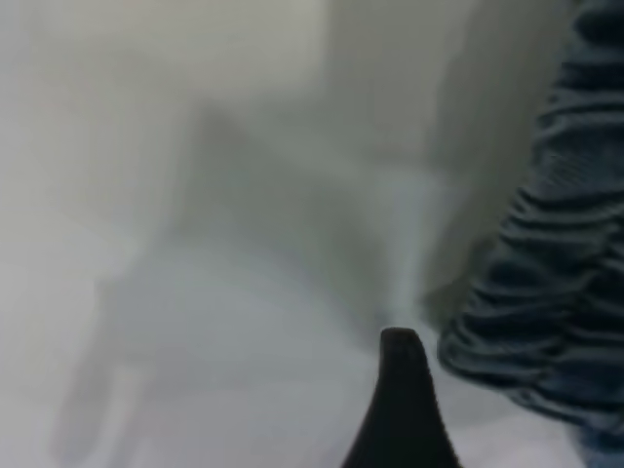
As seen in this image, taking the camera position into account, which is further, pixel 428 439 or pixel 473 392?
pixel 473 392

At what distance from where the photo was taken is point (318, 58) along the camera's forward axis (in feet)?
0.323

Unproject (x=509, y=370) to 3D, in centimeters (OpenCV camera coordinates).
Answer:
(3.5, 2.4, 11.1)

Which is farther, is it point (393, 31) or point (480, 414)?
point (480, 414)

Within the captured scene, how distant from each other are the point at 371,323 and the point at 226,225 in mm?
36

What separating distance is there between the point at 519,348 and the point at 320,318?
38 mm

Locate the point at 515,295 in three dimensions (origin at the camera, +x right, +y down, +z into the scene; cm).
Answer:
(3.4, 0.9, 10.3)

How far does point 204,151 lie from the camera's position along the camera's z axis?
10.4 cm

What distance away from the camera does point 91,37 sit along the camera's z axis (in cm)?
9.5

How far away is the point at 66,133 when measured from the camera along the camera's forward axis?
0.102 m

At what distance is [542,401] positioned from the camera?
11.5cm

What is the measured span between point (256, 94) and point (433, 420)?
6.0 cm

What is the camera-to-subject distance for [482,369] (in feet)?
0.368

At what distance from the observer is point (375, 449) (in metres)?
0.083

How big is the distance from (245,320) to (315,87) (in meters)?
0.048

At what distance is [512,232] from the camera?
0.328 feet

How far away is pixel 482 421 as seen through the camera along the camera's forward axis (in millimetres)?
136

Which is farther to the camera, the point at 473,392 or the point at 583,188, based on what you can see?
the point at 473,392

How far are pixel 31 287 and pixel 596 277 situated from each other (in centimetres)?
10.2

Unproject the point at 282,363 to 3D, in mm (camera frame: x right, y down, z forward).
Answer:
(-8, 26, 125)

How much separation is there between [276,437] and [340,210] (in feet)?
0.185
